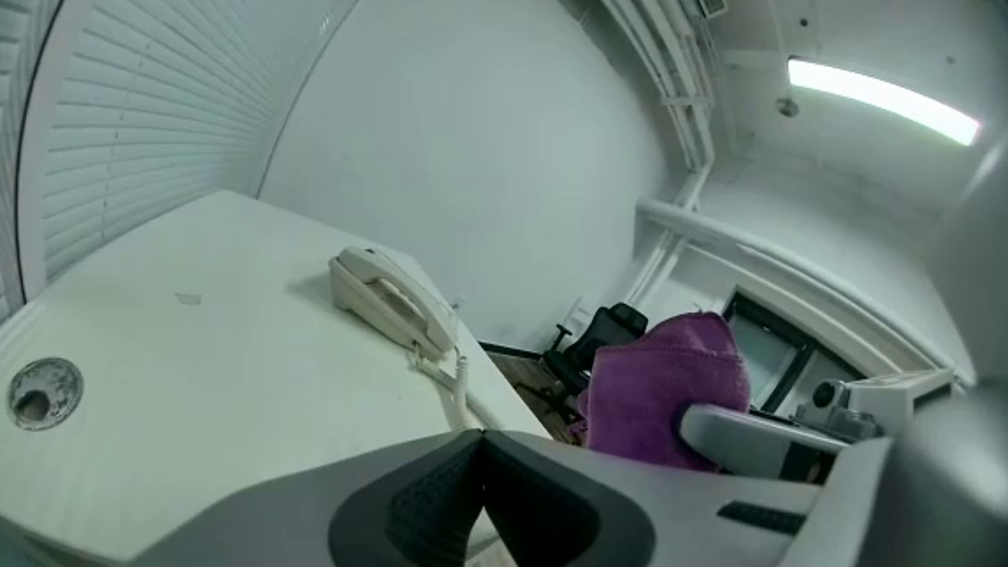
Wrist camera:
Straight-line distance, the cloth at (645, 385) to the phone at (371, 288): 33 cm.
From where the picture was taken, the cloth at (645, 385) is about 14 cm away.
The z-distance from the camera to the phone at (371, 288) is 35 cm.
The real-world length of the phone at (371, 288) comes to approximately 21 cm.
